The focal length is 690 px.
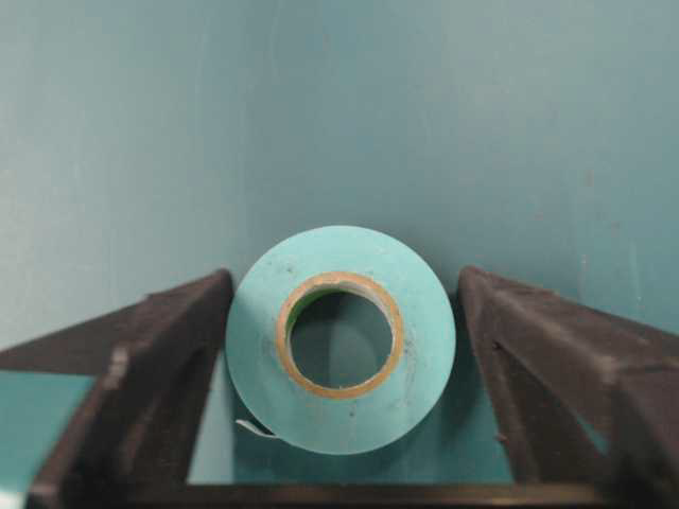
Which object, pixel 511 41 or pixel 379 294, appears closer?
pixel 379 294

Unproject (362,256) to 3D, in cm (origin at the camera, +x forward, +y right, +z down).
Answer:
(16.4, 0.6, -0.2)

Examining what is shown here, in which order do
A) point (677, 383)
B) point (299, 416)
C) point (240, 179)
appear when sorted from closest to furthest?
point (677, 383) < point (299, 416) < point (240, 179)

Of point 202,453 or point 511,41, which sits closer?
point 202,453

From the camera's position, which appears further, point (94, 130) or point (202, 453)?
point (94, 130)

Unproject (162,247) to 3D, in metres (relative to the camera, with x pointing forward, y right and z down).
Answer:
(0.180, -0.045, -0.004)

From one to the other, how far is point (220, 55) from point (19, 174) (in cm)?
6.4

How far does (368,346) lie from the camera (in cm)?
17.0

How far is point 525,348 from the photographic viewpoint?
12.5cm

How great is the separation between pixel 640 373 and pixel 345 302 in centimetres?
9.2

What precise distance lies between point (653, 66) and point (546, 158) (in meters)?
0.040

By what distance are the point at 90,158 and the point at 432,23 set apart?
102 mm

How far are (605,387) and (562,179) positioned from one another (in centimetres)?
9.5

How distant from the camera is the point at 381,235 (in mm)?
165

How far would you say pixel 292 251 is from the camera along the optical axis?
0.542ft

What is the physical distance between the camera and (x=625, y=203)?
0.577 feet

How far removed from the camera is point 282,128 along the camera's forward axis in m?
0.187

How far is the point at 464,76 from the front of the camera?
7.41 inches

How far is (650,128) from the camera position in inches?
7.13

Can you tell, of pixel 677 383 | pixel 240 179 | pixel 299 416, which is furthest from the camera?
pixel 240 179

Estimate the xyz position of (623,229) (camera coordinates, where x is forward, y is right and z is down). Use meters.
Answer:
(0.174, 0.073, -0.009)

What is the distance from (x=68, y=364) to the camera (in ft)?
0.307
